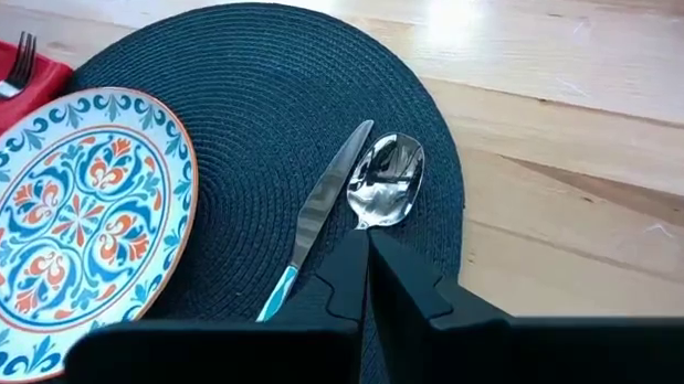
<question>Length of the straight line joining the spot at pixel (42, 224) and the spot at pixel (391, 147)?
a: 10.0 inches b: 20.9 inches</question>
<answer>a</answer>
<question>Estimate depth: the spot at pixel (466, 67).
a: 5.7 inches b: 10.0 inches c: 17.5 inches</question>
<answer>b</answer>
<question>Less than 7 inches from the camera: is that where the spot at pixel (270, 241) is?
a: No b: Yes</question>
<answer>a</answer>
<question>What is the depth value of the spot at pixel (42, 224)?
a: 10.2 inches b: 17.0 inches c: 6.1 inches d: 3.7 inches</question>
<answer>a</answer>
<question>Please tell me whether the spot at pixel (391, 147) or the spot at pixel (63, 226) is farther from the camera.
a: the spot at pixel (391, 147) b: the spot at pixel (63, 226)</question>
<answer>b</answer>
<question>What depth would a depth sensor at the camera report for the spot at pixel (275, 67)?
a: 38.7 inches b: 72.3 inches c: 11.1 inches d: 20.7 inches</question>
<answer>c</answer>
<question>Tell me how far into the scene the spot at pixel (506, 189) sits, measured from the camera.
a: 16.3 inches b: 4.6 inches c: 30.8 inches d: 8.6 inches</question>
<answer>d</answer>
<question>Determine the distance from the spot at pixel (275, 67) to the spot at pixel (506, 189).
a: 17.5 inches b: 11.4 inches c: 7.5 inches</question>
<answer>c</answer>
